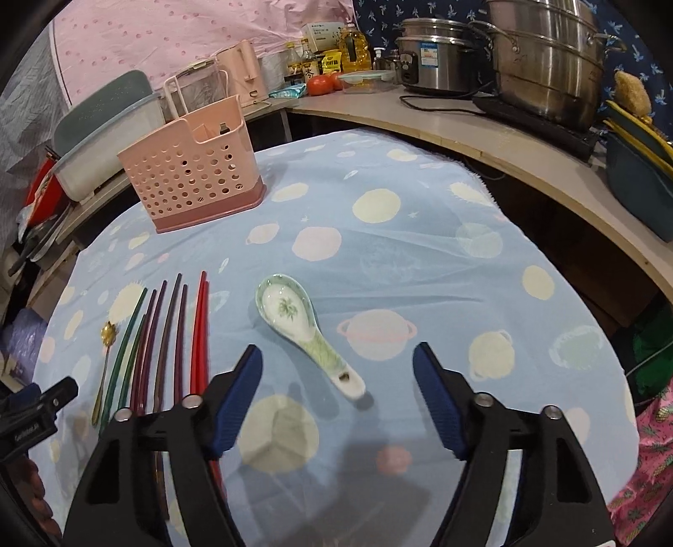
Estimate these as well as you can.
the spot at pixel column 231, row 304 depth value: 0.21 meters.
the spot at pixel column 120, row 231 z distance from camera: 0.38 meters.
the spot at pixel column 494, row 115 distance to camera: 0.40 meters.
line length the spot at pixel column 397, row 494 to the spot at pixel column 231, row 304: 0.19 meters.
